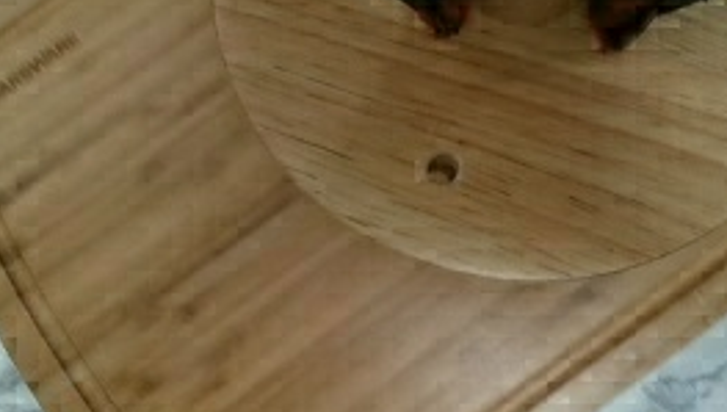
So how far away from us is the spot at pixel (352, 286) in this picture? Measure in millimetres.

339

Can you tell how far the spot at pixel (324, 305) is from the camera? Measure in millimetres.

339

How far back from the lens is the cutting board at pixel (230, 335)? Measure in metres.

0.341

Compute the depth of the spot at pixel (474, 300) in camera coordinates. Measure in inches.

13.1

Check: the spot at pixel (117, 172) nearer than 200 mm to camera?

nope

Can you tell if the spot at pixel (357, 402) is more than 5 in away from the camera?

yep

